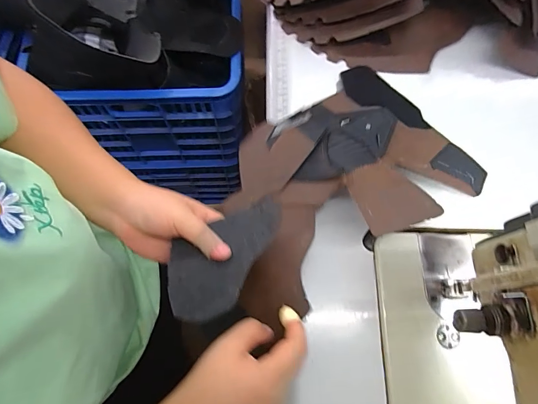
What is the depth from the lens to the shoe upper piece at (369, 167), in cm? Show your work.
Edge pixels: (240, 300), (462, 149)
Physical size parallel to the image plane: about 30.6 cm
Size in the image = sqrt((462 - 240)^2 + (300 - 149)^2) = 268 px
Focal length: about 360 px
Depth = focal length * physical size / size in the image = 360 * 30.6 / 268 = 41.1 cm
